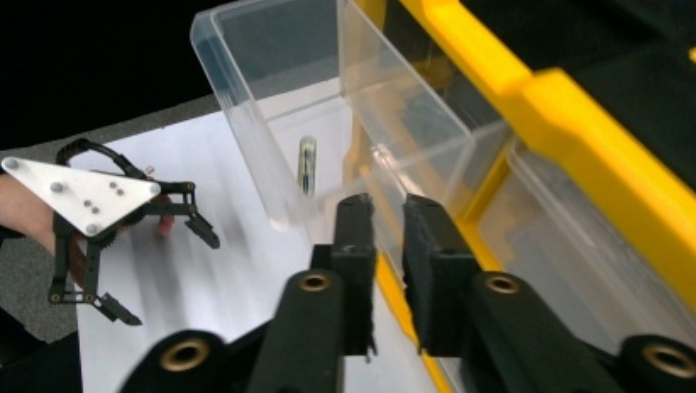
### Where along the depth axis is the surface at (519, 82), counting from the camera? Answer in m. Tell me briefly.
Somewhere near 0.13 m.

### please estimate depth for the surface at (148, 309)
Answer in m. Answer in a sentence.
It's 0.39 m away.

### In this picture, how far from the camera is the surface at (593, 66)? Answer in m. Tell me briefly.
Maybe 0.13 m.

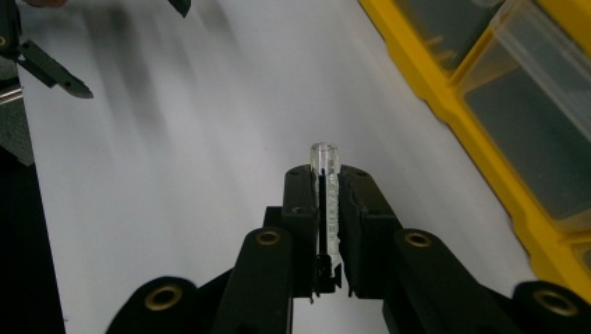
### Where along the depth axis is the yellow drawer organizer near (488, 125), counting from the camera? Answer in m. Tell me briefly.
Somewhere near 0.20 m.

### please estimate depth for the surface at (296, 132)
Answer in m. Answer in a sentence.
It's 0.24 m away.

### In this picture, how far from the camera is the surface at (266, 259)? Answer in m. Tell me briefly.
Maybe 0.06 m.

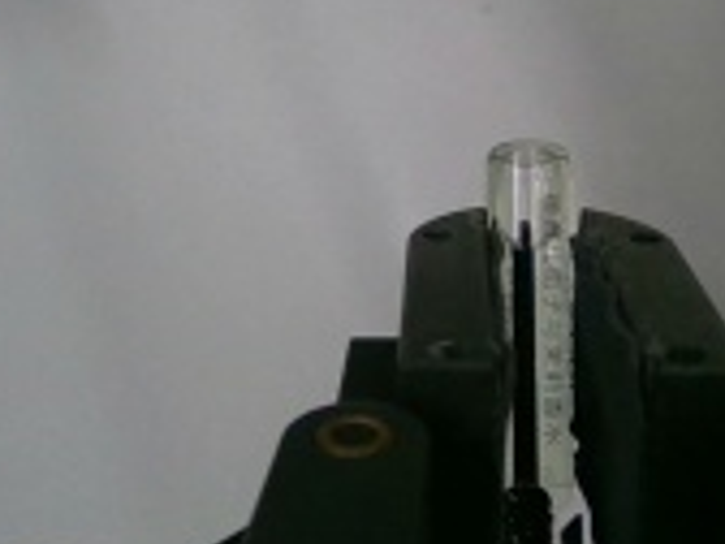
### Where along the depth axis is the surface at (291, 200), counting from the camera? Answer in m. Tell me briefly.
Somewhere near 0.17 m.

### please estimate depth for the surface at (334, 325)
Answer in m. Answer in a sentence.
It's 0.16 m away.

### In this picture, how far from the camera is the surface at (174, 278)? Answer in m. Tell me briefly.
Maybe 0.17 m.

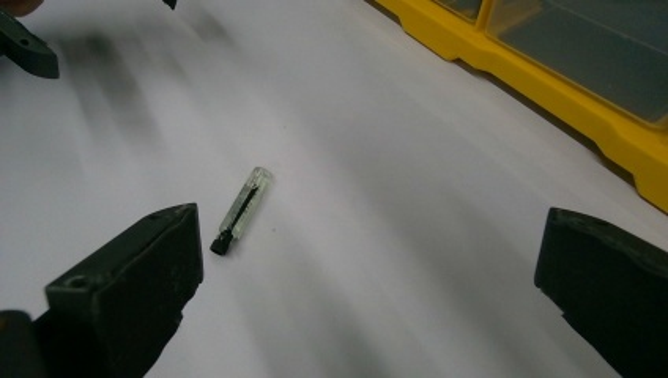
### Where along the depth axis is the white table near (378, 237), counting from the camera? Answer in m. Tell me briefly.
Somewhere near 0.17 m.

### please estimate depth for the vial near (243, 208)
Answer in m. Answer in a sentence.
It's 0.18 m away.

### In this picture, how far from the camera is the surface at (575, 240)? Answer in m. Tell me briefly.
Maybe 0.08 m.

